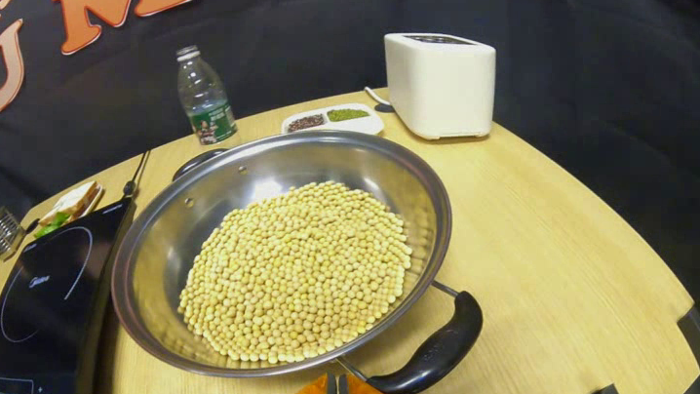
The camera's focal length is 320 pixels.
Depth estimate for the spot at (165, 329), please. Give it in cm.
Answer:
16.8 cm.
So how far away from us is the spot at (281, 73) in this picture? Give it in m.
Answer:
0.644 m.
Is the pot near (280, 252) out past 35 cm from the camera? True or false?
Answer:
False.
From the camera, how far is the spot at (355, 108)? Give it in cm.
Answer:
53.5 cm.
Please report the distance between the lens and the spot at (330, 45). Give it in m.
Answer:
0.635 m.
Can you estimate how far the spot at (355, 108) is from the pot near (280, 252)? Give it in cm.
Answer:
37.7 cm.
